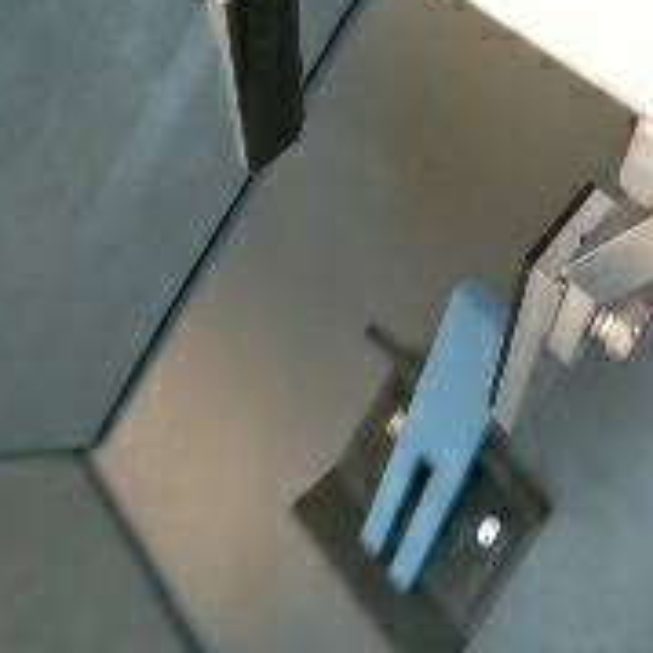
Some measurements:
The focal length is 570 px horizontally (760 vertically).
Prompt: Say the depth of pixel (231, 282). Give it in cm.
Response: 45.0

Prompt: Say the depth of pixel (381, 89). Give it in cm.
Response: 42.2

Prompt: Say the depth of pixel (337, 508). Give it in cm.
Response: 36.7

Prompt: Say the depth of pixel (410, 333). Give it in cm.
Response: 38.6

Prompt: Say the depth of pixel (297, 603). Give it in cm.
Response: 38.9

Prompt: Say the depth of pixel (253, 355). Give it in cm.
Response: 43.2

